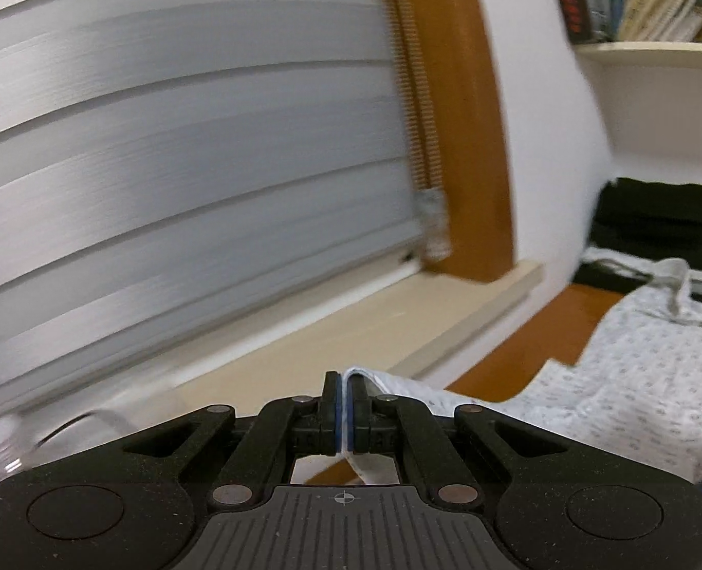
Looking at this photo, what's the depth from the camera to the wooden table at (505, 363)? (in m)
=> about 0.481 m
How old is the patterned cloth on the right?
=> Can't tell from the photo.
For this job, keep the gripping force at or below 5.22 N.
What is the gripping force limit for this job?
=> The gripping force limit is 5.22 N.
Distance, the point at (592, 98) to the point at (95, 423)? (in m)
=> about 0.970 m
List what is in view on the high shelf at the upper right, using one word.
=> Books
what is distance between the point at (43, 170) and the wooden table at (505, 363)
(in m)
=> about 0.555 m
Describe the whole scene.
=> A grey blind covers a window with a brown wooden frame and a pale sill below it. To the right, a light patterned cloth and some dark folded material lie on a brown surface beside a white wall. The black gripper is at the bottom, with part of the light cloth between its jaws.
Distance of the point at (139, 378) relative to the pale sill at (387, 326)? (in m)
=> about 0.258 m
